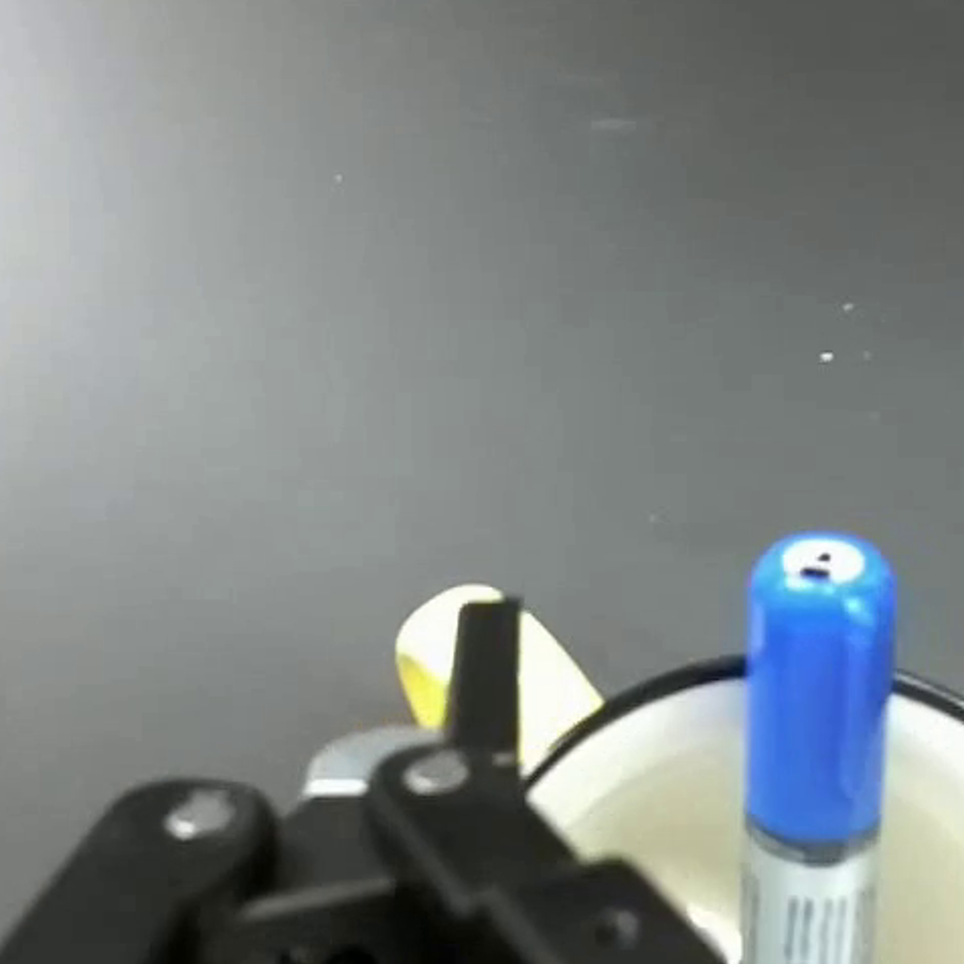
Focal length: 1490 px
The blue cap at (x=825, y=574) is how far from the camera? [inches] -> The blue cap at (x=825, y=574) sits 6.1 inches from the camera.
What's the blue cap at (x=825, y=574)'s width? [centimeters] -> Side to side, the width of the blue cap at (x=825, y=574) is about 1.5 centimeters.
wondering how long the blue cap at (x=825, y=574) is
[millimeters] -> The longest visible dimension of the blue cap at (x=825, y=574) is 34 millimeters.
